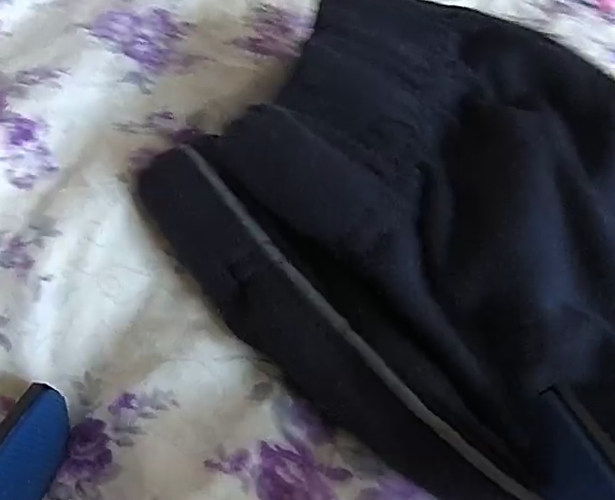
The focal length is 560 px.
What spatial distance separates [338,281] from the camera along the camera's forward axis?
0.12 metres

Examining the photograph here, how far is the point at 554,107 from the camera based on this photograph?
0.529 ft

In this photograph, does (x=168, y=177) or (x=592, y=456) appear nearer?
(x=592, y=456)

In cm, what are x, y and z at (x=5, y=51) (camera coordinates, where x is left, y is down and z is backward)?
(11.3, -7.4, -17.9)

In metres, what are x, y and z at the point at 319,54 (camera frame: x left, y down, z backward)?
(-0.004, -0.058, -0.161)

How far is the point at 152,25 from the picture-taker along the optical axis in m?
0.21

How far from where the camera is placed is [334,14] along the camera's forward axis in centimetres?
17.3

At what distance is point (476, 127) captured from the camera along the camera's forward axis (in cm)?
15.2

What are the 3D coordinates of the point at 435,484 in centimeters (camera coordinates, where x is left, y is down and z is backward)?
(-2.6, 4.8, -10.7)

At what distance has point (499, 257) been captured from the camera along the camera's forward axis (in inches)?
5.03

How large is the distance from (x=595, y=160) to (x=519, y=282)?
0.190ft

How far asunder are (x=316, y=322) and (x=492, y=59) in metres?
0.11

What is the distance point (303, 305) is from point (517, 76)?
0.354 ft

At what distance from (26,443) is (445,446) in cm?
7.9

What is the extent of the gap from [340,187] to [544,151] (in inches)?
2.43

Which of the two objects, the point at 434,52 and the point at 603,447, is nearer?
the point at 603,447

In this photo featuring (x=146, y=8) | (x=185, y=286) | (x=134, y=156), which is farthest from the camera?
(x=146, y=8)

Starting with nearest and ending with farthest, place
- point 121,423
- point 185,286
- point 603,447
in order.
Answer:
point 603,447, point 121,423, point 185,286

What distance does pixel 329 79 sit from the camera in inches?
6.10

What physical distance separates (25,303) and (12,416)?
35mm

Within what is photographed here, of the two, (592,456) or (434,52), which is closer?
(592,456)

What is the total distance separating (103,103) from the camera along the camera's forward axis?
0.555 ft

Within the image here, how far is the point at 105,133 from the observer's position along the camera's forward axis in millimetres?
161
